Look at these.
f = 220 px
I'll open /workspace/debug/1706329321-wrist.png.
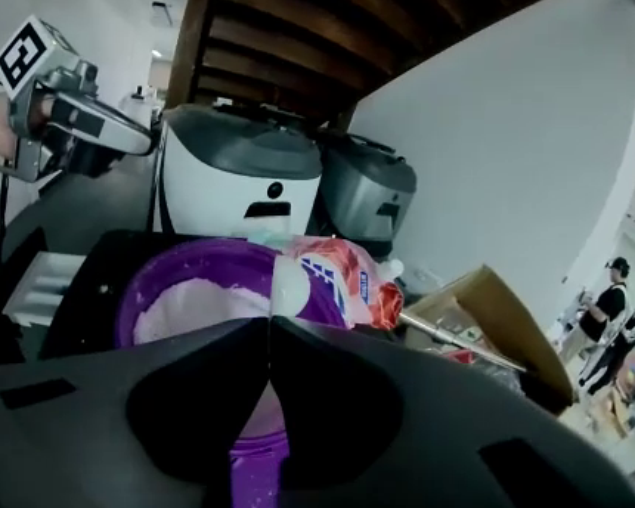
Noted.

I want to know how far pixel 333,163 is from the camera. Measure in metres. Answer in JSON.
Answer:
{"answer_m": 1.005}
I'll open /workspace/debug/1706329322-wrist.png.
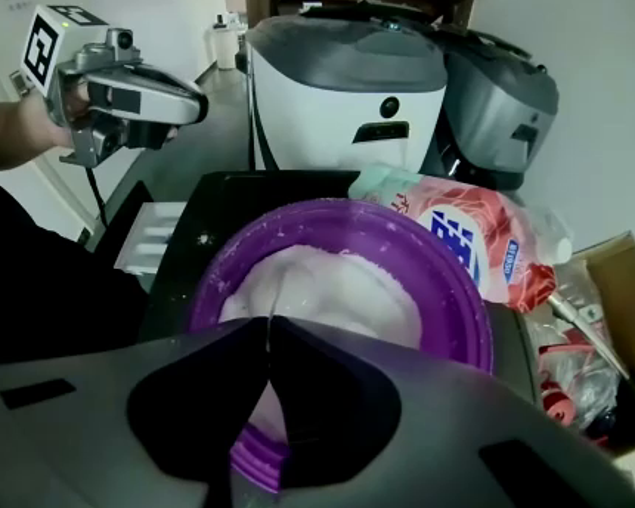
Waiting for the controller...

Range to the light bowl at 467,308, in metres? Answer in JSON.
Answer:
{"answer_m": 0.135}
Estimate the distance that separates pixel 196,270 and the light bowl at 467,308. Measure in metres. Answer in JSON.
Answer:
{"answer_m": 0.298}
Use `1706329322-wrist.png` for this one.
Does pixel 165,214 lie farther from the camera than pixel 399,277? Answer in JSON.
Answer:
{"answer": true}
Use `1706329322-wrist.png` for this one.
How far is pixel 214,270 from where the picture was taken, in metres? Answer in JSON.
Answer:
{"answer_m": 0.122}
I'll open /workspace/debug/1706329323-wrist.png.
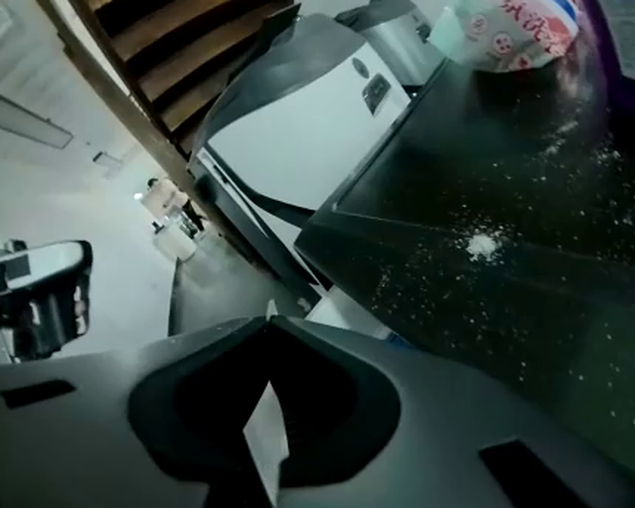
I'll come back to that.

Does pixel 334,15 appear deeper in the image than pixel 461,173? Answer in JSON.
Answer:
{"answer": true}
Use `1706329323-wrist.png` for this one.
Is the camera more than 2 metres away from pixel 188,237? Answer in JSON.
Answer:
{"answer": true}
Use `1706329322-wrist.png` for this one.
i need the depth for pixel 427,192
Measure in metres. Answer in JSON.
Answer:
{"answer_m": 0.238}
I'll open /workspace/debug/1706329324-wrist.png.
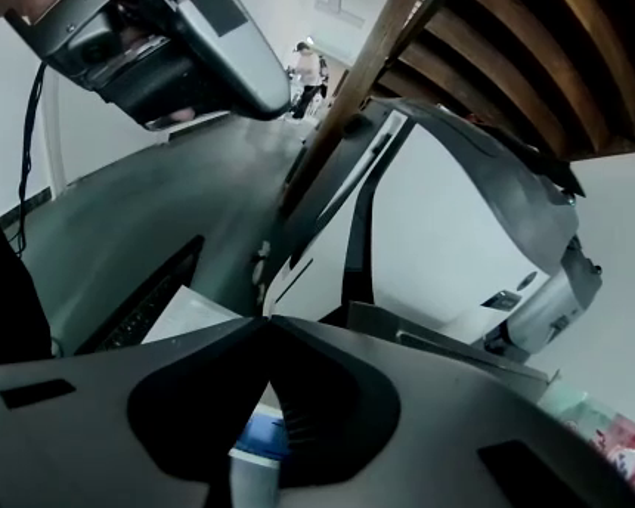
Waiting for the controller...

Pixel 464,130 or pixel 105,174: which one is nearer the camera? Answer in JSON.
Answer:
{"answer": "pixel 464,130"}
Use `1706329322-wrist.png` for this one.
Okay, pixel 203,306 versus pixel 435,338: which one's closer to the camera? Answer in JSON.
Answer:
{"answer": "pixel 203,306"}
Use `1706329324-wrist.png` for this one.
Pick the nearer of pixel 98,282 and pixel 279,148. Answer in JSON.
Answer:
{"answer": "pixel 98,282"}
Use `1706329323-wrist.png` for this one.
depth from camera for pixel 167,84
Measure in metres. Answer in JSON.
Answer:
{"answer_m": 0.783}
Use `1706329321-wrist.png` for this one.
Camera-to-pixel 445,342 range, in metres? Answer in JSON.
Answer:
{"answer_m": 0.603}
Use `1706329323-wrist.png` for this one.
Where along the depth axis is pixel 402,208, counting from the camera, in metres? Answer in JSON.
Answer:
{"answer_m": 0.165}
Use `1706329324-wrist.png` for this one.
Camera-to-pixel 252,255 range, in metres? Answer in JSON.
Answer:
{"answer_m": 1.330}
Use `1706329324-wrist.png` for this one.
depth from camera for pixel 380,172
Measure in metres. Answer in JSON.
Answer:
{"answer_m": 0.484}
